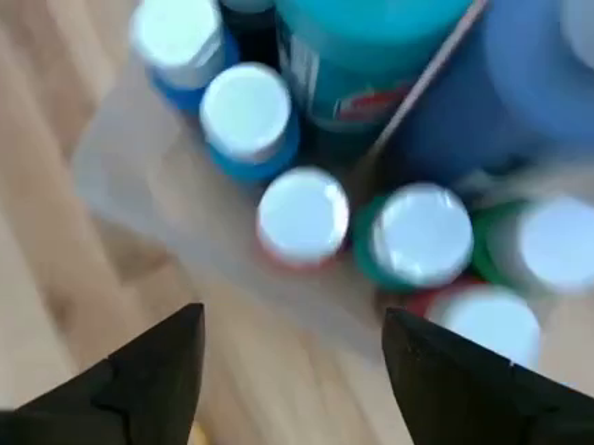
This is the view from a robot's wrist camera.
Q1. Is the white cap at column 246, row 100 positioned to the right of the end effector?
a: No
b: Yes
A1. a

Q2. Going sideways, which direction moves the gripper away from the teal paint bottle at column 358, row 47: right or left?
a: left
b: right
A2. a

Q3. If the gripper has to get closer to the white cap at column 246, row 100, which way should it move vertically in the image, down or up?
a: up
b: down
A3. a

